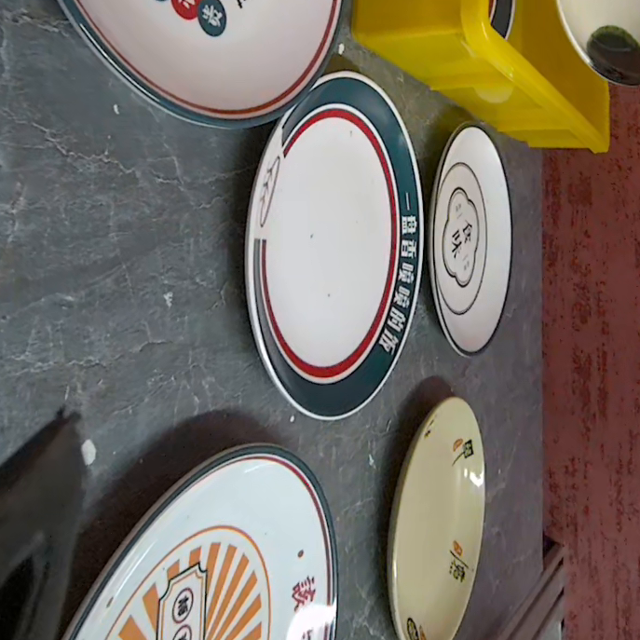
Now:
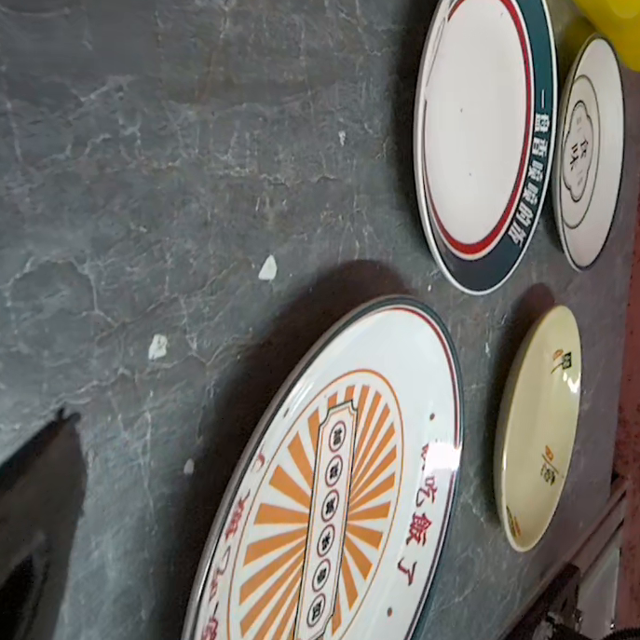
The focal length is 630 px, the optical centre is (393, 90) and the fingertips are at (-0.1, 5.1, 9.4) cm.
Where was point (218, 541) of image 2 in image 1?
out of view
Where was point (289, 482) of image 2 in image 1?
out of view
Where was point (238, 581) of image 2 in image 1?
out of view
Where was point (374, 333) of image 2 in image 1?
[215, 491]
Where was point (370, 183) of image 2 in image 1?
[207, 335]
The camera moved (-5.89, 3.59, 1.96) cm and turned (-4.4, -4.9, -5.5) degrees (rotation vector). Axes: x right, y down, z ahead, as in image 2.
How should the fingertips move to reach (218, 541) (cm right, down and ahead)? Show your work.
In image 1: out of view, so can't triangulate
Estimated depth ≈ 19.5 cm
Right of the camera ≈ -5.4 cm
Down from the camera ≈ 13.1 cm
Offset = (right, down, depth) − fingertips = (-5.4, 13.1, 19.5) − (-0.1, 5.1, 9.4) = (-5.3, 8.0, 10.1) cm
If I closed now, would that point be between the fingertips? no
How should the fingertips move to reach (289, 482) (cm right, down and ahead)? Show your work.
In image 1: out of view, so can't triangulate
Estimated depth ≈ 24.1 cm
Right of the camera ≈ -4.0 cm
Down from the camera ≈ 14.0 cm
Offset = (right, down, depth) − fingertips = (-4.0, 14.0, 24.1) − (-0.1, 5.1, 9.4) = (-3.9, 8.9, 14.7) cm
If I closed now, would that point be between the fingertips? no
